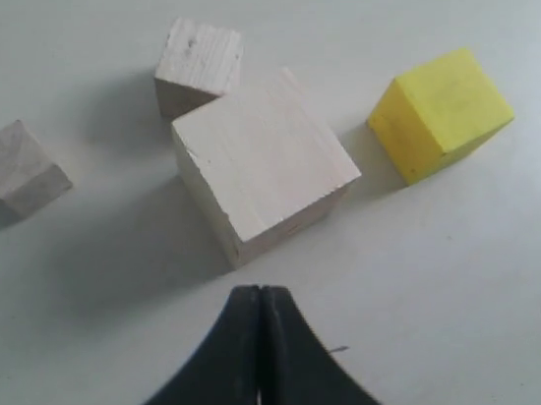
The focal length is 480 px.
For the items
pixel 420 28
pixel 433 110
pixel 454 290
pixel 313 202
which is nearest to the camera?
pixel 313 202

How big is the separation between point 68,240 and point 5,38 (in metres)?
0.164

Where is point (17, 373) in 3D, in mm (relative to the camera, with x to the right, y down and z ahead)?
(-153, 103, 294)

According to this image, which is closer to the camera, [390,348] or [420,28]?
[390,348]

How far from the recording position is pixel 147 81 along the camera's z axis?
362 millimetres

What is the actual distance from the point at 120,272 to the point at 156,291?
27 mm

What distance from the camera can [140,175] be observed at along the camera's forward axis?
34.0 centimetres

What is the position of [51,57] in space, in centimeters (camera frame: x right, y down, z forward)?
(-16.3, -10.8, 35.7)

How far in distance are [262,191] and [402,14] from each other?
24.1cm

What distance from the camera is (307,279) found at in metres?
0.334

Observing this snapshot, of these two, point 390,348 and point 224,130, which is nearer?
point 224,130

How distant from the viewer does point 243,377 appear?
7.8 centimetres

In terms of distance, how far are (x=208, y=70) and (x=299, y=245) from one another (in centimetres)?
13.4

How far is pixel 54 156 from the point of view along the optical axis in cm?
33.6

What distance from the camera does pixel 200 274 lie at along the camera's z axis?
325 mm

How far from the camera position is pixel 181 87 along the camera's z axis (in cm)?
31.2

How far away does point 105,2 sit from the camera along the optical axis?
0.377 metres

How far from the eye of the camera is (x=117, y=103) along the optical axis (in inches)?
13.92

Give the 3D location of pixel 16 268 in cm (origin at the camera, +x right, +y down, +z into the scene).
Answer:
(-16.3, 4.3, 31.1)

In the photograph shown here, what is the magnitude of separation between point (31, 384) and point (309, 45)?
309 millimetres

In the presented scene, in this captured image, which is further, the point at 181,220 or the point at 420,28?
the point at 420,28

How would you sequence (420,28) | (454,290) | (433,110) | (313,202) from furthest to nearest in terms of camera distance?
(420,28) → (454,290) → (433,110) → (313,202)

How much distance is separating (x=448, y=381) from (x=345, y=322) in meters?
0.076
